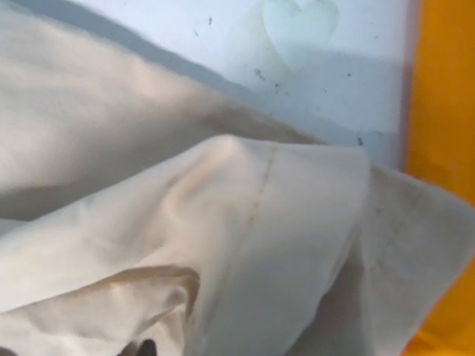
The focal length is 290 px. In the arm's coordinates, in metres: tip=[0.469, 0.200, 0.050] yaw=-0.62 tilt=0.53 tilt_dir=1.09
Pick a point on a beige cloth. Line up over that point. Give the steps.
Beige cloth: pixel (60, 144)
Spot straight below the gripper: (202, 314)
Offset right in the image ≈ -0.060 m
Offset up in the image ≈ 0.068 m
Image right, in the arm's axes = (cos(yaw), sin(yaw)) = (cos(-0.62), sin(-0.62)) = (0.814, -0.581)
Image up, in the arm's axes = (-sin(yaw), cos(yaw)) = (0.581, 0.814)
Move = offset right × image right + offset up × image up = -0.060 × (0.814, -0.581) + 0.068 × (0.581, 0.814) = (-0.009, 0.090) m
Goal = tip + move = (0.469, 0.200) + (-0.009, 0.090) = (0.460, 0.290) m
Distance to move = √((-0.009)² + 0.090²) = 0.090 m
Lined up already (within 0.02 m)? 0.090 ≥ 0.02, so no
